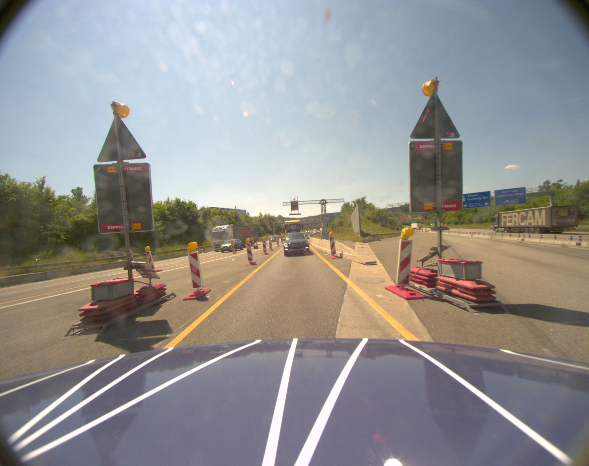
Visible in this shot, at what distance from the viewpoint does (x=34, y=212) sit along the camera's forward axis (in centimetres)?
2657

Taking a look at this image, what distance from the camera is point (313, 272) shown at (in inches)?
332

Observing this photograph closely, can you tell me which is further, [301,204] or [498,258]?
[301,204]

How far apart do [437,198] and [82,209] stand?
4600cm

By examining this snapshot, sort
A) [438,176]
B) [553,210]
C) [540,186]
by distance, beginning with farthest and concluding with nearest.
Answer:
[540,186], [553,210], [438,176]

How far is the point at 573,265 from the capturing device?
8026 millimetres

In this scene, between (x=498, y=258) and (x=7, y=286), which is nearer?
(x=498, y=258)

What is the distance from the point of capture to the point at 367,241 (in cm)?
2434

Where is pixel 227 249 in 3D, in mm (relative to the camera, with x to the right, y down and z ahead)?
(-8535, 1748, 25968)

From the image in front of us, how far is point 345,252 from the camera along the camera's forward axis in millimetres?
11309

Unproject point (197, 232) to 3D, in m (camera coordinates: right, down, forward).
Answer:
(-24.70, -0.78, 52.15)

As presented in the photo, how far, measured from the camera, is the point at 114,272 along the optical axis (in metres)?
15.7

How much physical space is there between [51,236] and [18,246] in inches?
109

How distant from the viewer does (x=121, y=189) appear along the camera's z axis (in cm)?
475

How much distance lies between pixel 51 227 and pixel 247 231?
26020 mm

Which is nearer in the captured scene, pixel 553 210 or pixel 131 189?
pixel 131 189

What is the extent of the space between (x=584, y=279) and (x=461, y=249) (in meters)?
8.35

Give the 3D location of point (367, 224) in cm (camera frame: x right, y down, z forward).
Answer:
(1957, -291, 5644)

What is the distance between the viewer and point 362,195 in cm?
7231

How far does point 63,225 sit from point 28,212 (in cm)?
347

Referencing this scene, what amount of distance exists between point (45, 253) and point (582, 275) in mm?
42932

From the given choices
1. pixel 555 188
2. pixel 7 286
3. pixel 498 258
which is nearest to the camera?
pixel 498 258

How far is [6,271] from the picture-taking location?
19.5m
